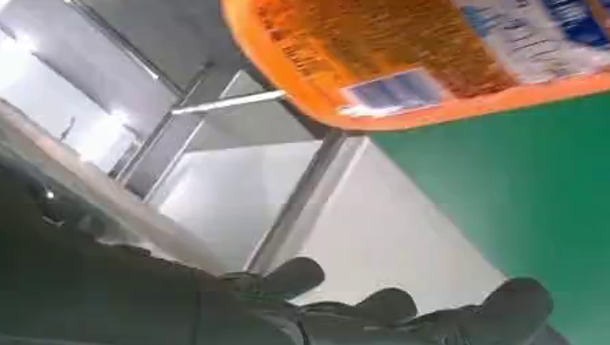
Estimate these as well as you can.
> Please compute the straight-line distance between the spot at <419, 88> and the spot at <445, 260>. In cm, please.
124cm.
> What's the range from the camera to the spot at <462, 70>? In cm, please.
14cm.
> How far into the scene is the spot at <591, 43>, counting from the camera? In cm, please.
11cm.
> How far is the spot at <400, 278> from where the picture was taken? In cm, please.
126cm.
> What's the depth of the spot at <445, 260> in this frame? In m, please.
1.34m.
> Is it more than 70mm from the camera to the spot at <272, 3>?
Yes.
